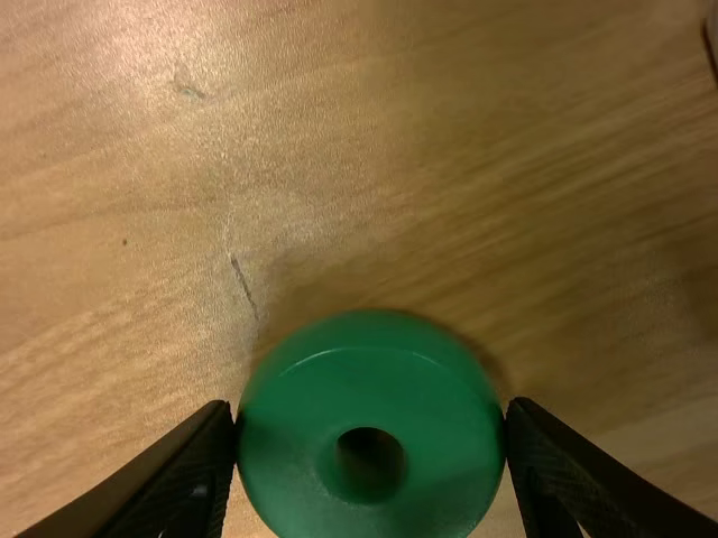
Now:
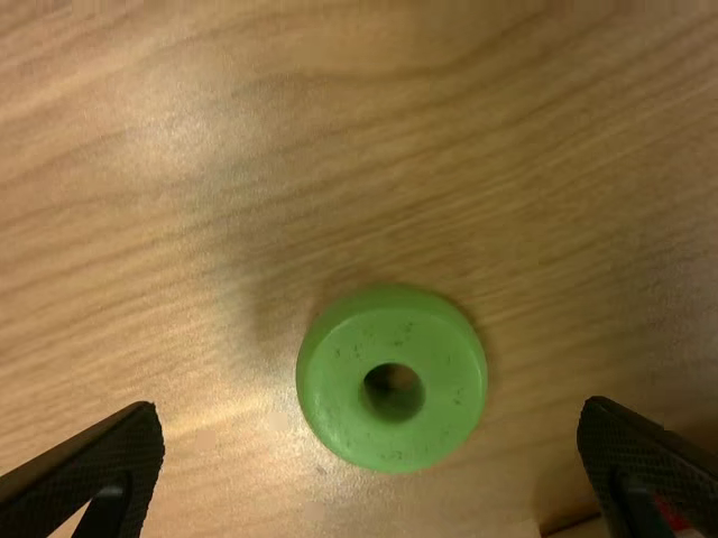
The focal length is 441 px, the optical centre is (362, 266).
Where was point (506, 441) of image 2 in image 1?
out of view
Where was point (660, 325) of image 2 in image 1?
out of view
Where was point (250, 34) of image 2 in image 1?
out of view
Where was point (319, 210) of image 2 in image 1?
out of view
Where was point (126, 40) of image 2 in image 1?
out of view
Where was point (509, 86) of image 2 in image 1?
out of view
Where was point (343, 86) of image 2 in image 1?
out of view
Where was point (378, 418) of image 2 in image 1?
moved
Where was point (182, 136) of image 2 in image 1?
out of view
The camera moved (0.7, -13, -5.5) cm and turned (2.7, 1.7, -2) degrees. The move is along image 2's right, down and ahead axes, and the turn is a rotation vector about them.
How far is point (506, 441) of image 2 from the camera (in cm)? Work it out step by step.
Same point in image 1: out of view, so can't triangulate
Depth ≈ 13.8 cm
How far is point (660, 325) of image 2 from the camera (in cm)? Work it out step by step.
Same point in image 1: out of view, so can't triangulate
Depth ≈ 13.0 cm
